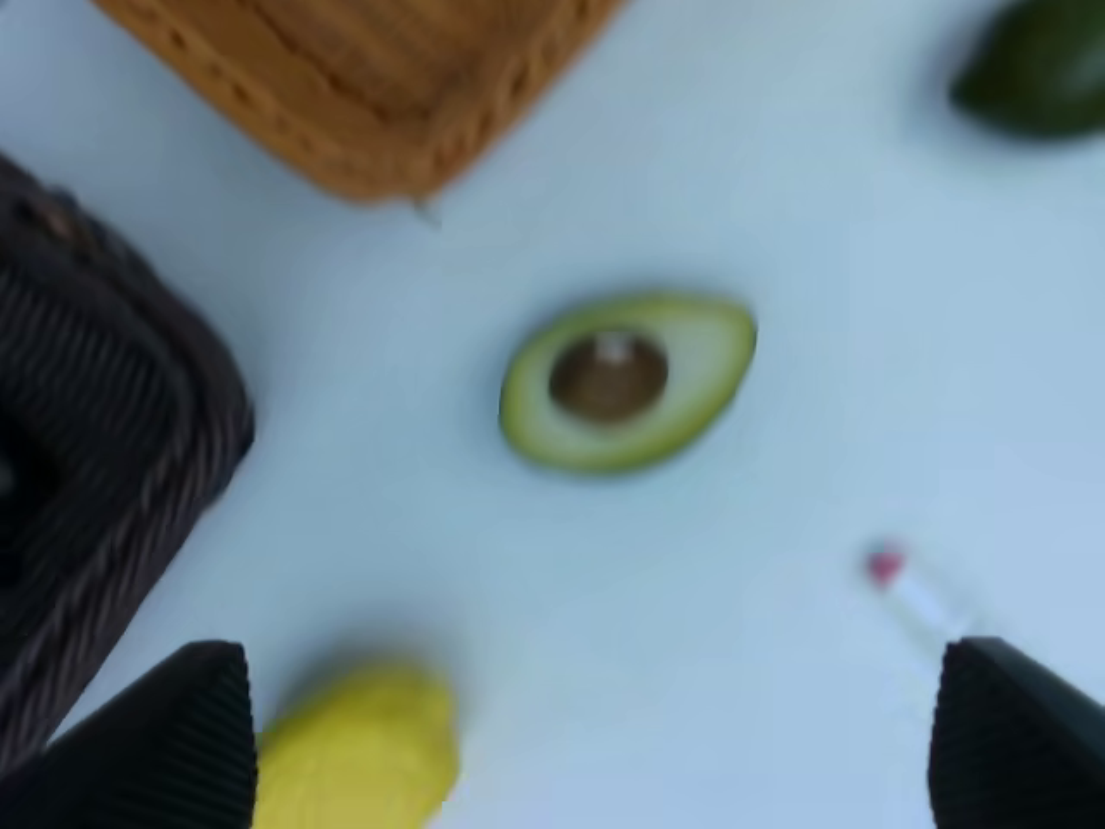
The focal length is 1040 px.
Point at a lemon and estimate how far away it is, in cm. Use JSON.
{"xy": [354, 752], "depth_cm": 33.4}
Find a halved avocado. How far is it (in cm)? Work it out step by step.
Position in the image: (625, 382)
Edges: (505, 383), (739, 383)
Span in pixels = 739 - 505 = 234 px
Physical span ≈ 8.0 cm
Depth = focal length × physical span / span in pixels = 1040 × 8.0 / 234 = 35.6 cm
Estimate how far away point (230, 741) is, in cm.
11.6
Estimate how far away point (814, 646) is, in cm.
37.8
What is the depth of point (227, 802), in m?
0.115
